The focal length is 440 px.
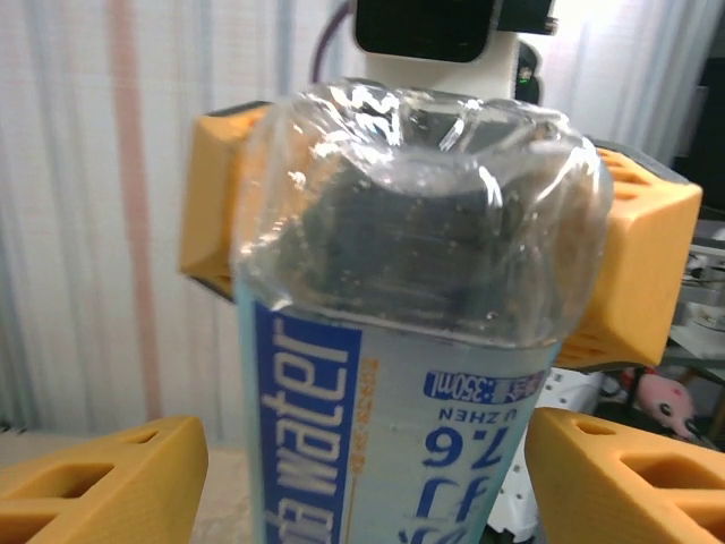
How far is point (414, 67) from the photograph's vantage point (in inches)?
5.55

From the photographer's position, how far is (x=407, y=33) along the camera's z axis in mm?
136

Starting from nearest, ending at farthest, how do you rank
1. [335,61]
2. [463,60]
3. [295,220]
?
[295,220] → [463,60] → [335,61]

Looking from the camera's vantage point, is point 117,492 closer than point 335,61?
Yes

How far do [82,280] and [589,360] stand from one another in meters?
0.810

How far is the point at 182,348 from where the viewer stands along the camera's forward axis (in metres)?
0.763

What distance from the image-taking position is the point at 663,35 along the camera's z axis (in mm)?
613

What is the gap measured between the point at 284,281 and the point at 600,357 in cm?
5.6

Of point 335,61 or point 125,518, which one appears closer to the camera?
point 125,518

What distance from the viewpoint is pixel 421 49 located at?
0.137 m

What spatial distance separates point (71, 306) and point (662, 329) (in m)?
0.847

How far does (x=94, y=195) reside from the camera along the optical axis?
67.4 cm

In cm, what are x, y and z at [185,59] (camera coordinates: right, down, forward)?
(-24.2, -29.4, 61.4)

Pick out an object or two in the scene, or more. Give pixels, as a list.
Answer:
- clear bottle (397, 341)

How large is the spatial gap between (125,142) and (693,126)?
2.787 ft

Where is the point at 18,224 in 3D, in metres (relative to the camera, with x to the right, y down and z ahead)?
(-0.534, -0.069, 0.687)

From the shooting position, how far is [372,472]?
65mm

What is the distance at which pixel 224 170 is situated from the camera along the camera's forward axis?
3.02 inches
